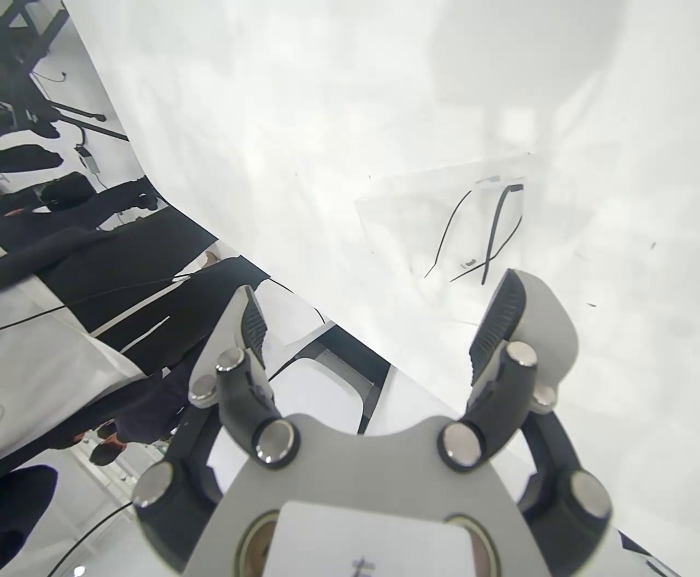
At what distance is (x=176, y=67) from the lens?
0.221 metres

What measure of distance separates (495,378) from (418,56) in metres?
0.154

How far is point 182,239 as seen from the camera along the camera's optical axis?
0.606 m

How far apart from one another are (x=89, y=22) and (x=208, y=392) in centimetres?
42.0

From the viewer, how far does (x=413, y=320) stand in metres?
0.254

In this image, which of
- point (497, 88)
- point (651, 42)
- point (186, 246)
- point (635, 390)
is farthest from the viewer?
point (186, 246)

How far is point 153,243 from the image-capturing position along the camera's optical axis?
22.38 inches

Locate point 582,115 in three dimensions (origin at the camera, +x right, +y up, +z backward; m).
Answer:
(0.094, 0.069, -0.108)

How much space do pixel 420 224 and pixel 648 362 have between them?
0.555 feet

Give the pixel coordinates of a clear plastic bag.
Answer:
(394, 219)

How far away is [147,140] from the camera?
0.320 meters

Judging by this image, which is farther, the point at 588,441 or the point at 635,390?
the point at 588,441

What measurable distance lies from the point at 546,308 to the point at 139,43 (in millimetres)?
386

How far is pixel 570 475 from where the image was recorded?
6.2cm

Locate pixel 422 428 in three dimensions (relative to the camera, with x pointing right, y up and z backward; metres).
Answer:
(0.013, -0.040, -0.062)

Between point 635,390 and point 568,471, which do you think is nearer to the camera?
point 568,471

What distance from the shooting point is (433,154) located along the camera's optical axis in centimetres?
15.0

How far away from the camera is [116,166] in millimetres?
2216
